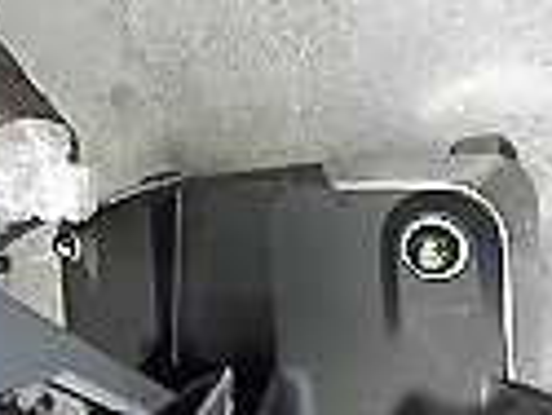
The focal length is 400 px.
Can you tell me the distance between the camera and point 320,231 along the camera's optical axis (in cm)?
39.3

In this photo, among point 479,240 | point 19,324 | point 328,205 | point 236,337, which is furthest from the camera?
point 236,337

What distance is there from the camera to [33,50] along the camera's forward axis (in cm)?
108.5

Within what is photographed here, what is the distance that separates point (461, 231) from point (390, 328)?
113mm

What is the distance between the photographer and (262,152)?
2.421 ft

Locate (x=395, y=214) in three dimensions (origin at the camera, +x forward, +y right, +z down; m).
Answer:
(0.348, 0.106, 0.006)

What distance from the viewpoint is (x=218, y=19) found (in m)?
0.740

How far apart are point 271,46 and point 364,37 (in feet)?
0.551

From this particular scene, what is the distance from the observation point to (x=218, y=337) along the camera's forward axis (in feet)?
1.718

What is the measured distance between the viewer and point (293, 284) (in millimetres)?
413

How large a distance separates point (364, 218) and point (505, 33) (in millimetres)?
348

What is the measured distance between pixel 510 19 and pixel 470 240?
359 millimetres

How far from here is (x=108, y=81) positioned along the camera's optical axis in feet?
3.084

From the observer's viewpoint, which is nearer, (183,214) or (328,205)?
(328,205)

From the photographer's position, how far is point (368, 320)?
1.211 ft

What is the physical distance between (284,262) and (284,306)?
0.047 m

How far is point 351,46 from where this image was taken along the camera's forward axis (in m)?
0.613

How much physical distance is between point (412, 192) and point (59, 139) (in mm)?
355

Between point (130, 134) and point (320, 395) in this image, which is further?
point (130, 134)

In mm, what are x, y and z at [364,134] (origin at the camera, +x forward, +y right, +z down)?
(626, 141, -116)

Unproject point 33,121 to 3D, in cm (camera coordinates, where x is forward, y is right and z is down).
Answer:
(40.7, -23.6, -8.4)

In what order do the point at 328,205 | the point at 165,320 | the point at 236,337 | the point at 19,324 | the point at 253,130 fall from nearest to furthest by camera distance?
the point at 19,324 → the point at 328,205 → the point at 236,337 → the point at 165,320 → the point at 253,130

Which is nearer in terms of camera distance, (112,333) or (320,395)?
(320,395)
